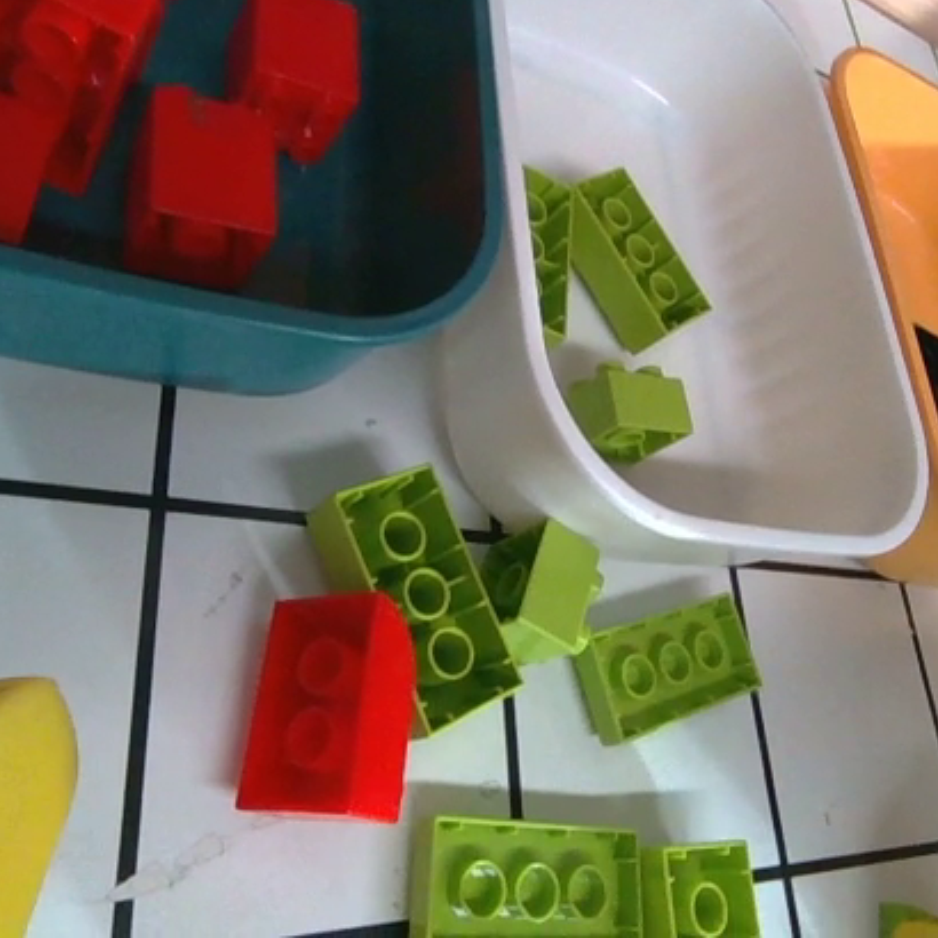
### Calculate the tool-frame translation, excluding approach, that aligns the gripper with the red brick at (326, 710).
left 4.2cm, down 8.1cm

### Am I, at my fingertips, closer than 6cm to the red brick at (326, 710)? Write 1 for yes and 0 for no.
0

